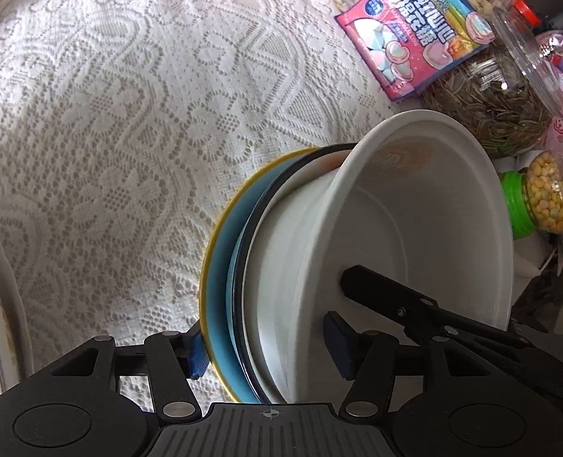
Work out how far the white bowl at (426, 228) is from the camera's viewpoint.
around 0.154 m
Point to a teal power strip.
teal power strip not found
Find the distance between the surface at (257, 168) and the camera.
around 0.214 m
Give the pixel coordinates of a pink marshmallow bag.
(414, 34)
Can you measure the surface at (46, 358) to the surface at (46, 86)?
around 0.198 m
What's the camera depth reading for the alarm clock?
no alarm clock visible
